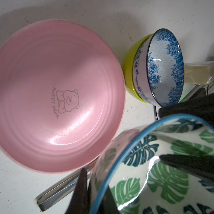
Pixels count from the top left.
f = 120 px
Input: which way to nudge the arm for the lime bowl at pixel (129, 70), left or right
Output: Relative to my fingers, the lime bowl at pixel (129, 70) is on my right.
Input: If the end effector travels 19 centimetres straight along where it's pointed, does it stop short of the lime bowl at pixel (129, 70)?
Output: No
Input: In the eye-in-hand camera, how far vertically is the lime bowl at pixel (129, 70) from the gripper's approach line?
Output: The up/down offset of the lime bowl at pixel (129, 70) from the tool axis, in the gripper frame, is 4.5 centimetres up.
